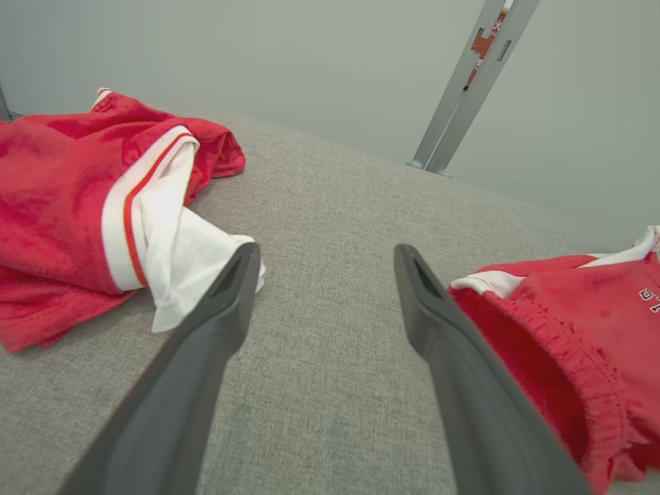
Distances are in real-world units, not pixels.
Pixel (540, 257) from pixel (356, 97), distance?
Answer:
Approximately 48.3 centimetres
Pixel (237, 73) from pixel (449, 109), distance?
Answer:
Approximately 42.8 centimetres
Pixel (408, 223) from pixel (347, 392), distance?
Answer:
Approximately 16.5 centimetres
